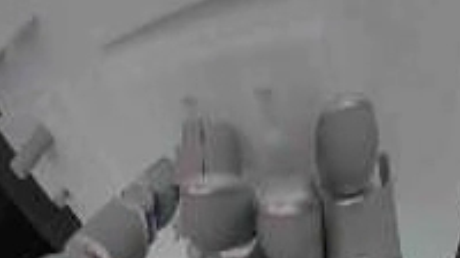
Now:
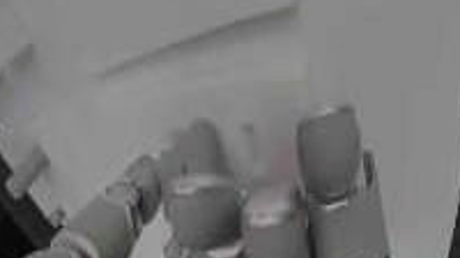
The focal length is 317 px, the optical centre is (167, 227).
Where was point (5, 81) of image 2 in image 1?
[8, 58]
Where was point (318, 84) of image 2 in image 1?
[336, 46]
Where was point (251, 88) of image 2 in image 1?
[268, 51]
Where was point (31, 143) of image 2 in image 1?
[35, 123]
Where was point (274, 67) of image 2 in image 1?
[292, 29]
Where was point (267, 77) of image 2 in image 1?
[285, 39]
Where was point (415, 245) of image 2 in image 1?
[432, 213]
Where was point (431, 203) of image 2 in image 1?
[449, 170]
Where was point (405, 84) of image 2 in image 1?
[425, 46]
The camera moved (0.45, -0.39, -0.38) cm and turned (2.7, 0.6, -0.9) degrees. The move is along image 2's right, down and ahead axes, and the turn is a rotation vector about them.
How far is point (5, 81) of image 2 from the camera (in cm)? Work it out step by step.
Match in image 1: (8, 58)
Lens distortion: too large to triangulate
Estimated depth ≈ 22.8 cm
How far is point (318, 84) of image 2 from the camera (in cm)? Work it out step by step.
Match in image 1: (336, 46)
Lens distortion: too large to triangulate
Estimated depth ≈ 9.6 cm
